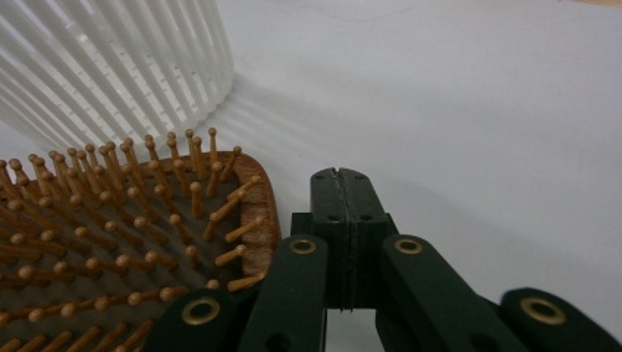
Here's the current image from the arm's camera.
<question>i need the depth for pixel [145, 251]</question>
<answer>around 0.119 metres</answer>
<question>What's the range from the camera to pixel [24, 264]?</question>
<answer>around 0.120 metres</answer>
<question>Estimate the distance between the camera and pixel [104, 181].</question>
<answer>around 0.124 metres</answer>
<question>Where along the depth axis is pixel [364, 301], counting from the camera?</question>
<answer>around 0.073 metres</answer>
<question>Tell me how far into the scene pixel [355, 148] sits, measured from the camera.</question>
<answer>around 0.143 metres</answer>
<question>Estimate, in the real 3D scene, the distance from pixel [145, 251] to pixel [104, 181].</question>
<answer>around 0.033 metres</answer>
<question>Work out how far pixel [115, 77] is from the camera's viewpoint.</question>
<answer>around 0.113 metres</answer>
